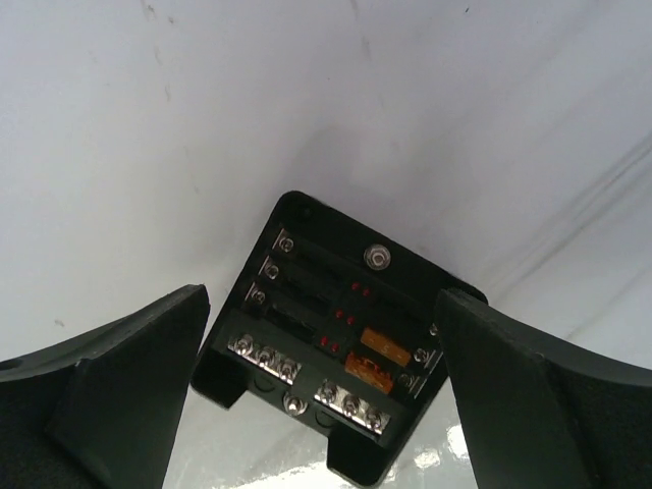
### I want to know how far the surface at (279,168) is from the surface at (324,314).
6.8 cm

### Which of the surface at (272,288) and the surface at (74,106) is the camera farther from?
the surface at (74,106)

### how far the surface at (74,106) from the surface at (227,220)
9.2 cm

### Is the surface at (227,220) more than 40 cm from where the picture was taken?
nope

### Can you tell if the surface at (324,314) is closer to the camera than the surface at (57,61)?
yep

